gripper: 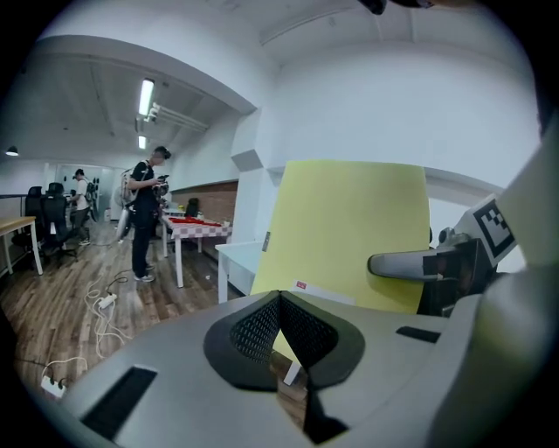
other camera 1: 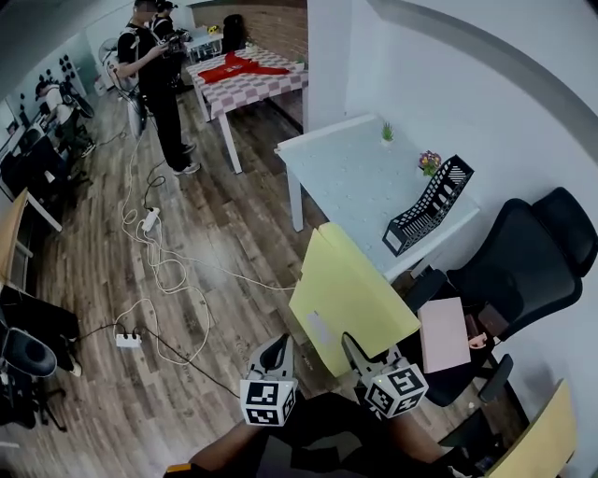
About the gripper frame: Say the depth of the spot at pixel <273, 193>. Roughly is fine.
The spot at pixel <273, 193> sits about 5 ft away.
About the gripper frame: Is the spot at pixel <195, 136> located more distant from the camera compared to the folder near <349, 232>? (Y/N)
Y.
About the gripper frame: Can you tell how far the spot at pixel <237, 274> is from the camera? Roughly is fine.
About 5 ft.
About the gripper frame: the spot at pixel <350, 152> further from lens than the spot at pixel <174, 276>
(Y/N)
N.
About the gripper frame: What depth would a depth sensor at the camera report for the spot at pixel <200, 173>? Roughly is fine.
The spot at pixel <200, 173> sits about 8 ft away.
